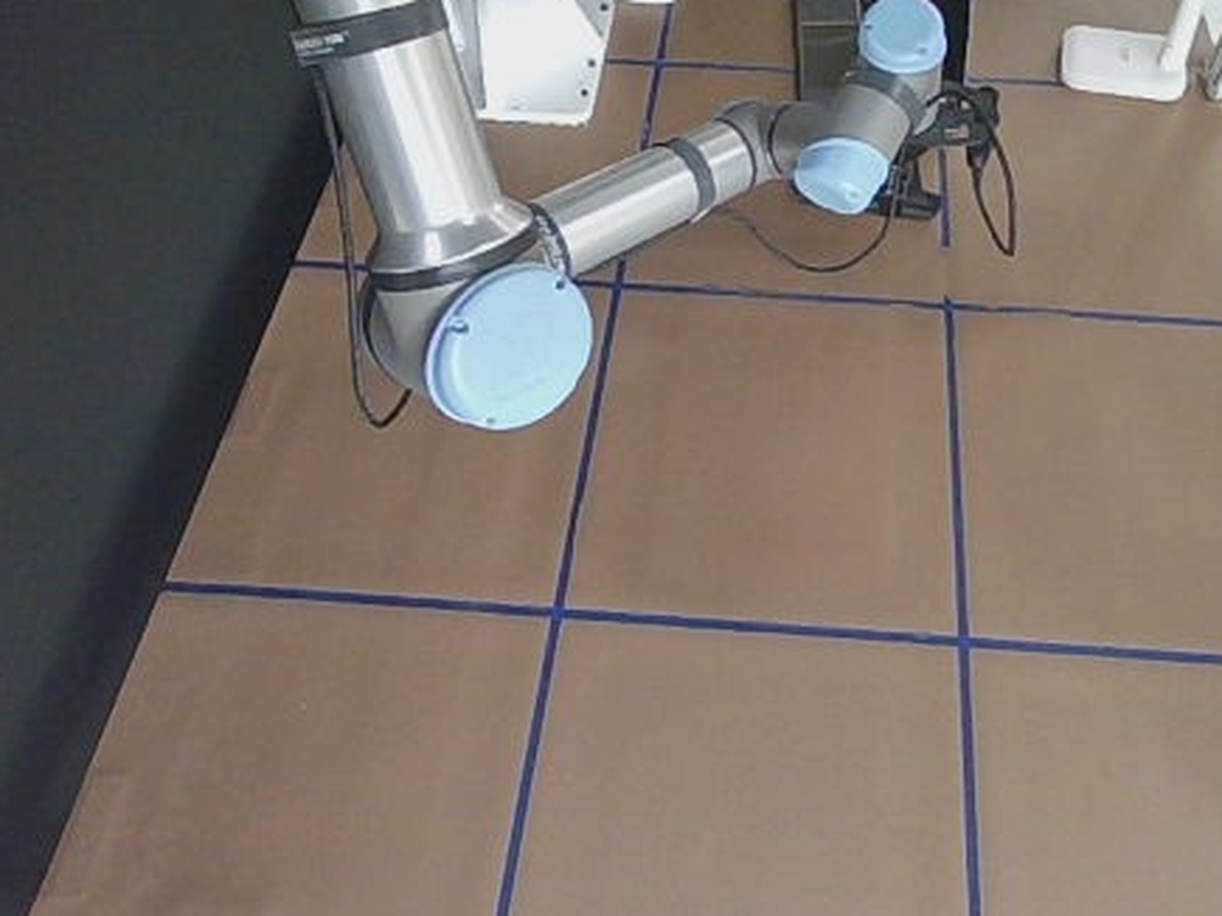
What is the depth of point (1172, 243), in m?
1.297
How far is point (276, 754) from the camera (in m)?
0.952
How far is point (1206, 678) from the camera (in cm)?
98.7
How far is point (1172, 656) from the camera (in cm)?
100.2
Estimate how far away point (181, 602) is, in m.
1.030
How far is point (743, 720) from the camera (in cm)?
96.7
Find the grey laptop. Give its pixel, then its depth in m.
(827, 26), 1.509 m
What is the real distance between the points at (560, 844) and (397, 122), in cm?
64.2
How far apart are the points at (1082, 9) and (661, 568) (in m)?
1.062
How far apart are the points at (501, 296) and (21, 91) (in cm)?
54.8
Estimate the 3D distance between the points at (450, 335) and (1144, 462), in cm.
78.1
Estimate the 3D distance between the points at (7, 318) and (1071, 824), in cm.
103.2
